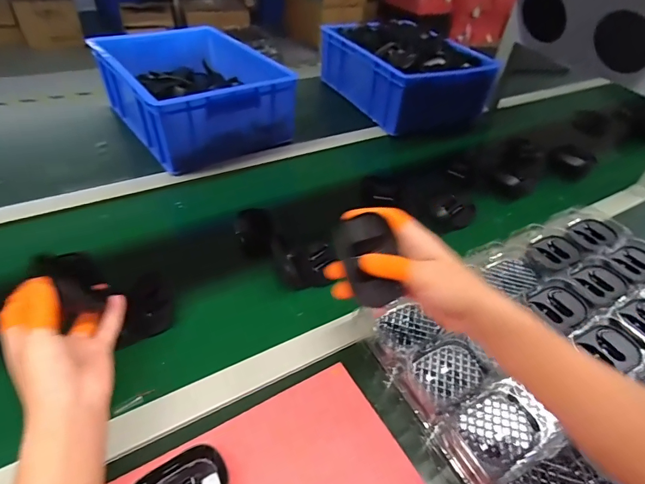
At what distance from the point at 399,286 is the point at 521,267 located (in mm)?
326

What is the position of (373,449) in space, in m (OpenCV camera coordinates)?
(0.053, 0.215, 0.410)

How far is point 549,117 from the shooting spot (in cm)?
106.0

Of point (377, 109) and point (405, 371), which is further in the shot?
point (377, 109)

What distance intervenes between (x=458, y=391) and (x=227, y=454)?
25.5cm

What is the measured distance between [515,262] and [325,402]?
1.186 ft

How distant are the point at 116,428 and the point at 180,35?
0.900m

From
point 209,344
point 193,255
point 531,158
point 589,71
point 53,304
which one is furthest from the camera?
point 531,158

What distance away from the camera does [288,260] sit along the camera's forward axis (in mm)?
610

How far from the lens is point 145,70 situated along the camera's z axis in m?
0.944

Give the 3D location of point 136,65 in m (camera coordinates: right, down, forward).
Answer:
(-0.435, -0.413, 0.925)

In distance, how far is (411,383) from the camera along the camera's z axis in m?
0.443

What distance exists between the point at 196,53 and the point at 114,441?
0.911 metres

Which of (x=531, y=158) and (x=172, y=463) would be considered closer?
(x=172, y=463)

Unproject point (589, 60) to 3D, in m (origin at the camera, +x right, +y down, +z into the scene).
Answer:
(0.556, -0.378, 0.824)

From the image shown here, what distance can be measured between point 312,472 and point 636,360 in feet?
1.338

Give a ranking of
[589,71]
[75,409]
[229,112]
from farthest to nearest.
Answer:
[589,71] > [229,112] > [75,409]

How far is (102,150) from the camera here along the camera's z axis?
810mm

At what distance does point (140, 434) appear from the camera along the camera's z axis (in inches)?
16.14

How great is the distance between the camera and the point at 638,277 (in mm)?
590

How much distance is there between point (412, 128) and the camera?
0.973 m

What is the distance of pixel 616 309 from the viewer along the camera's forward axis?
539 millimetres

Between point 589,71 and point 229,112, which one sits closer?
point 229,112
